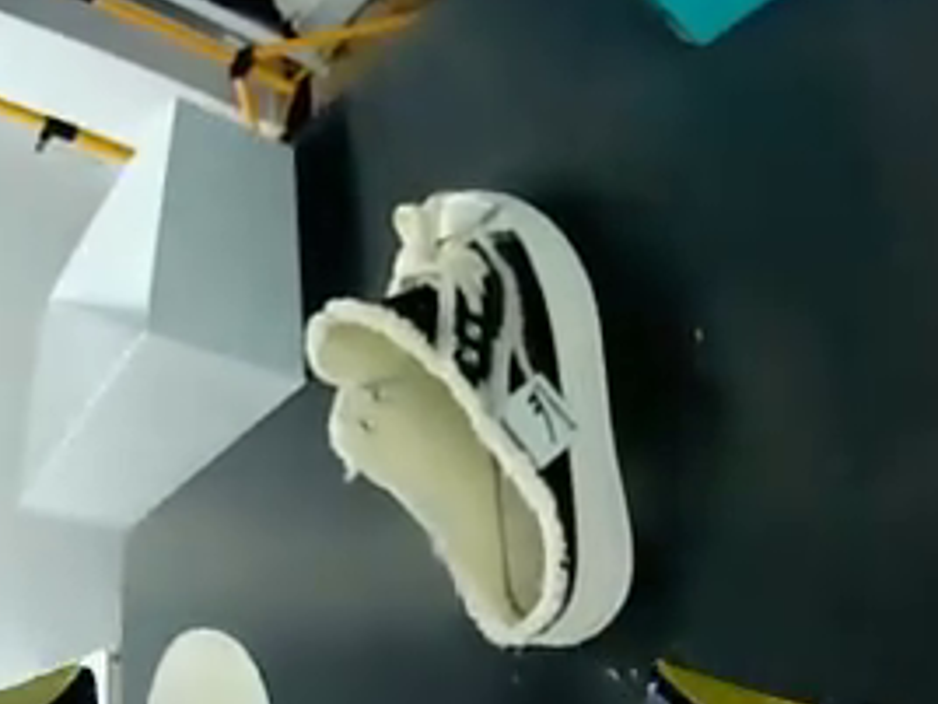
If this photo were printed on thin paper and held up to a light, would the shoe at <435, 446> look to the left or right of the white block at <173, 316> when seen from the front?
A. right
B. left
A.

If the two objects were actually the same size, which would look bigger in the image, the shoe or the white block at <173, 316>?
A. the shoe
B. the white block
A.

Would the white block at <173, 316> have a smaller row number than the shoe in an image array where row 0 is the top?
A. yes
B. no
A.

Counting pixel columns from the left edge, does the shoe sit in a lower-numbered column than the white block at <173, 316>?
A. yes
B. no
B.

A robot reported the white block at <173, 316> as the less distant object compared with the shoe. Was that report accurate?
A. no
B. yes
A.

